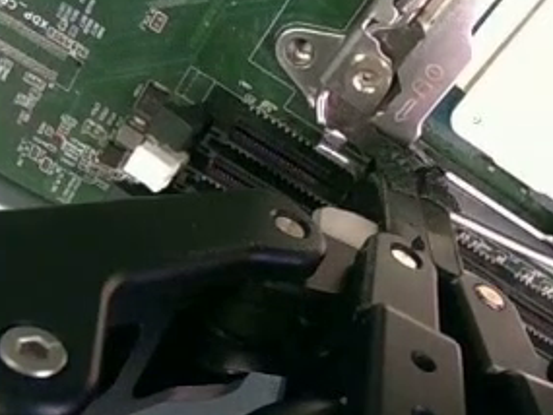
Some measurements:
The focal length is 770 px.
<question>Of the two, the spot at pixel <53, 406> and the spot at pixel <266, 123>, which one is farther back?</question>
<answer>The spot at pixel <266, 123> is farther.</answer>
<question>depth from camera for the spot at pixel <447, 305></question>
<answer>About 12.0 centimeters from the camera.</answer>
<question>Judge whether the spot at pixel <480, 140> lies more than 20 centimeters away from the camera.</question>
<answer>no</answer>
<question>I want to know how far the spot at pixel <33, 334> is from the camera.</question>
<answer>It's about 7.4 centimeters away.</answer>
<question>Find which of the spot at pixel <195, 359> and the spot at pixel <14, 33> lies farther from the camera.</question>
<answer>The spot at pixel <14, 33> is more distant.</answer>
<question>How far apart are the spot at pixel <480, 140> and the spot at pixel <53, 406> in real space, point to point?</question>
<answer>My estimate is 9.9 centimeters.</answer>
<question>Give the 3D distance separating the spot at pixel <195, 359> and the spot at pixel <266, 123>.</question>
<answer>About 6.3 centimeters apart.</answer>
